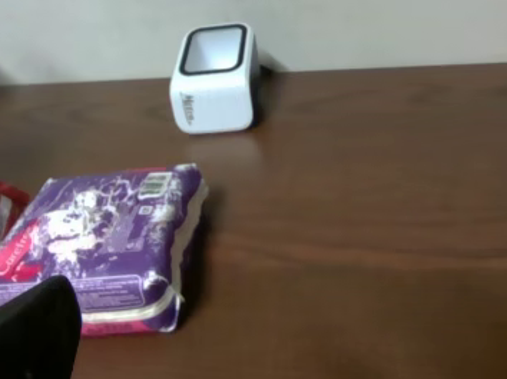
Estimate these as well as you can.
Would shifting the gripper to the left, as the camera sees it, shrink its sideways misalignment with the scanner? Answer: yes
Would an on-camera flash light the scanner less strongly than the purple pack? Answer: yes
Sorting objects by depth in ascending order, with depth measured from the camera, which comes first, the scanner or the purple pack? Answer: the purple pack
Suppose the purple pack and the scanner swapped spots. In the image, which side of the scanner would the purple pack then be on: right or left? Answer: right
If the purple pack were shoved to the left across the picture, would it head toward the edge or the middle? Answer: the edge
